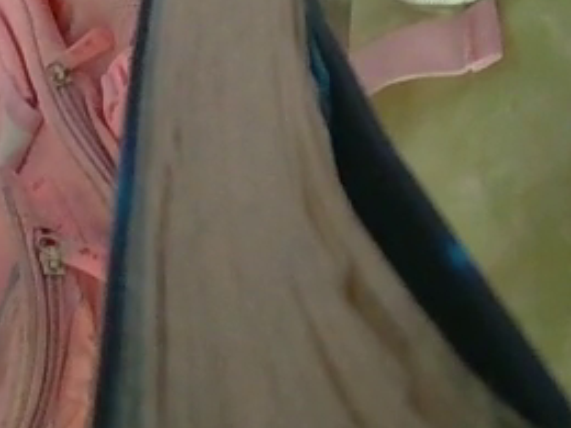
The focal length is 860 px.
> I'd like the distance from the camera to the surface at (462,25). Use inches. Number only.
11.9
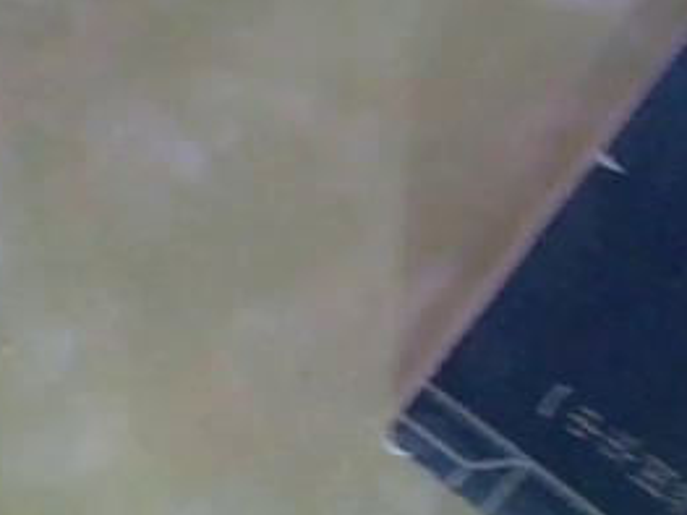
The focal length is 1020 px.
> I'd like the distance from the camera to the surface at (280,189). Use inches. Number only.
5.8
